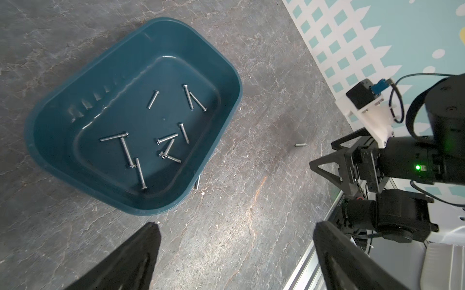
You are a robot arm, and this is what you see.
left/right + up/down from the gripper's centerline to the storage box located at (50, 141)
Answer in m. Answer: 0.185 to the left and 0.014 up
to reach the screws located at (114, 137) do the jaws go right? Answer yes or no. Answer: no
